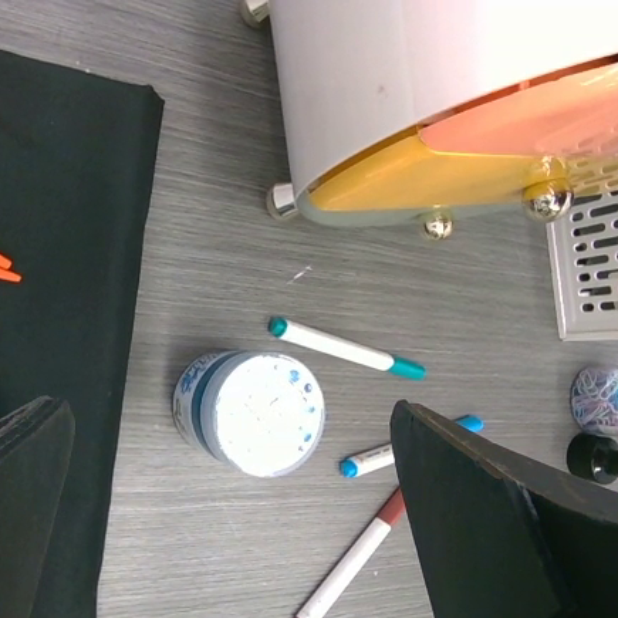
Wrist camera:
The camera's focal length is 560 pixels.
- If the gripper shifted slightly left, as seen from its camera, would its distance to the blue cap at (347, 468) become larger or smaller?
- Larger
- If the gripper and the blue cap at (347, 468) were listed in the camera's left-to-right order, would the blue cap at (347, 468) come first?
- No
